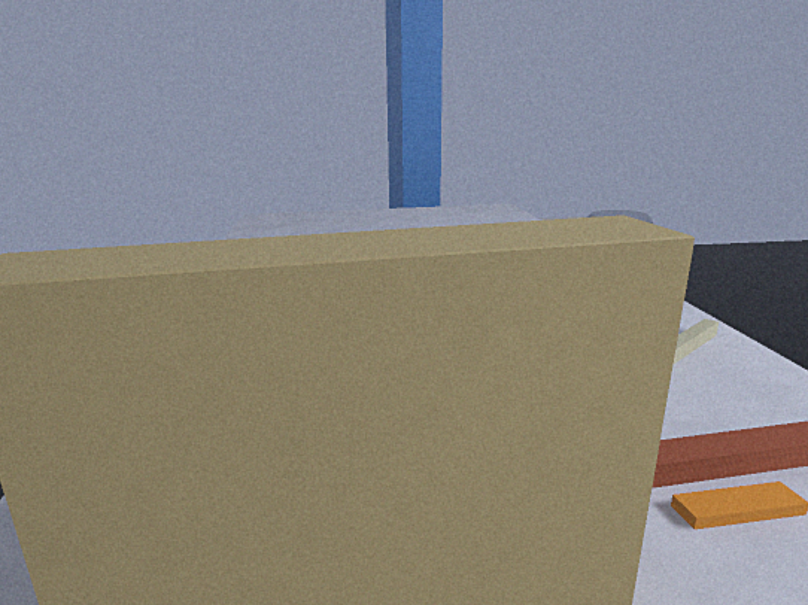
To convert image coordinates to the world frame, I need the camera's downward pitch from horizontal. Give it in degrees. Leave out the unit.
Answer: 17
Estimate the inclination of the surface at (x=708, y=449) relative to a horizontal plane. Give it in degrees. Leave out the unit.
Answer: 1
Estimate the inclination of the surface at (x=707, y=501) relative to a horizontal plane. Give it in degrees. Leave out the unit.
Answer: 0
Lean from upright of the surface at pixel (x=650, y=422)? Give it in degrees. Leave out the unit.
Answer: 0
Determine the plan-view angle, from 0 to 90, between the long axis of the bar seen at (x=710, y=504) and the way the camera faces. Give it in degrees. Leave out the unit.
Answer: 79
